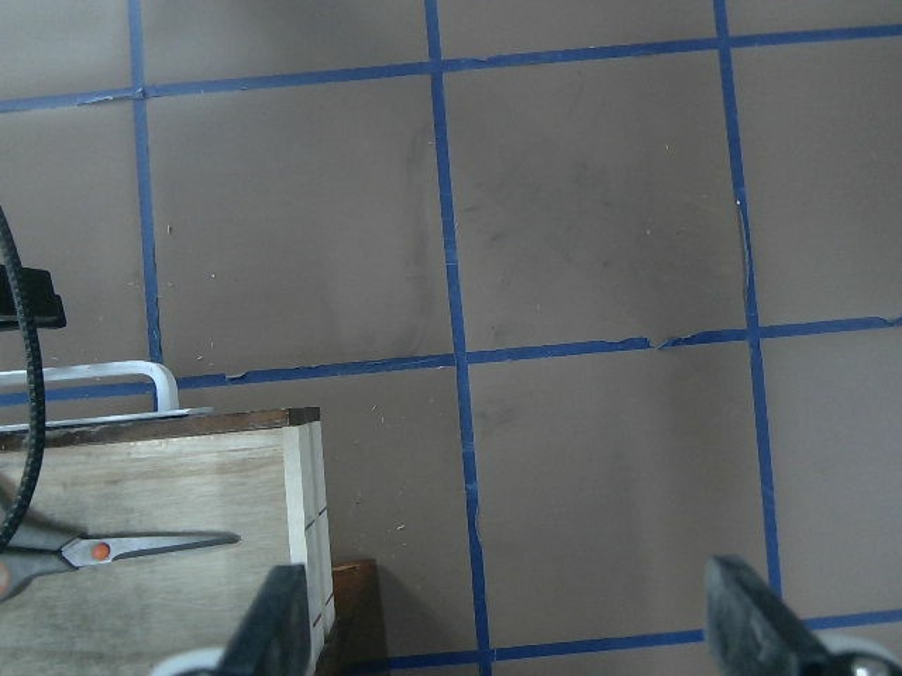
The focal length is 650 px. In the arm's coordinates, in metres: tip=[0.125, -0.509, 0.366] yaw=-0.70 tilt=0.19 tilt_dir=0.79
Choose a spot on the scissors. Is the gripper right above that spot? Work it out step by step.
Scissors: at (42, 549)
Where the gripper would land: (468, 450)
Error right in the image ≈ -0.259 m
Error up in the image ≈ -0.042 m
Image right, in the arm's axes = (cos(yaw), sin(yaw)) = (cos(-0.70), sin(-0.70)) = (0.765, -0.644)
Image up, in the arm's axes = (-sin(yaw), cos(yaw)) = (0.644, 0.765)
Move = error right × image right + error up × image up = -0.259 × (0.765, -0.644) + (-0.042) × (0.644, 0.765) = (-0.225, 0.135) m
New position = tip + move = (0.125, -0.509) + (-0.225, 0.135) = (-0.100, -0.374) m
Length of the move = √((-0.225)² + 0.135²) = 0.262 m
Lined up (within 0.02 m)? 0.262 ≥ 0.02, so no
